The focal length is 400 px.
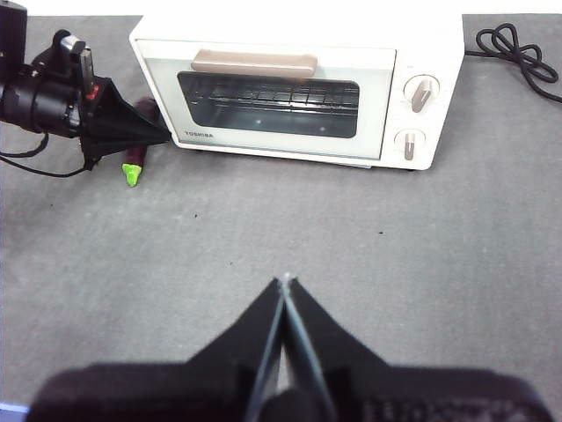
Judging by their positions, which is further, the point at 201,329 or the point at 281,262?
the point at 281,262

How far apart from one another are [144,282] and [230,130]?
0.744 feet

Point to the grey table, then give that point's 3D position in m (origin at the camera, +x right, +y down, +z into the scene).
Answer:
(421,264), at (0.168, 0.064, 0.472)

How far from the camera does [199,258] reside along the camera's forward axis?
50.2cm

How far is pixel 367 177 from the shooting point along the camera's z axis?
0.559 meters

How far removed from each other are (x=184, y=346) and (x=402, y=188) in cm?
34.2

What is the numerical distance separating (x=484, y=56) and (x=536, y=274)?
426 millimetres

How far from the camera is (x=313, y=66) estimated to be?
1.338 ft

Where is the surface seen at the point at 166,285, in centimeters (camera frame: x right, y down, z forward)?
(-13.8, 9.1, 48.4)

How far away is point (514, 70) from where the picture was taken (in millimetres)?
668

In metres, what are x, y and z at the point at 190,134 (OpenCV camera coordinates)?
(-0.128, -0.109, 0.565)

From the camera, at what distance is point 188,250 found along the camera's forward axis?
51.1 cm

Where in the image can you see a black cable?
[518,48]

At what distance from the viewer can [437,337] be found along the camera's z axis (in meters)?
0.421

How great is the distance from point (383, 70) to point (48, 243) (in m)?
0.474

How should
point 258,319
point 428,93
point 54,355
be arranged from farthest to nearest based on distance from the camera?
point 54,355, point 428,93, point 258,319

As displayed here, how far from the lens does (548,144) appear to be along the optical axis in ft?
1.859

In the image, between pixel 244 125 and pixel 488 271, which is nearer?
pixel 488 271

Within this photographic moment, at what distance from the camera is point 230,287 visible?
47.5cm
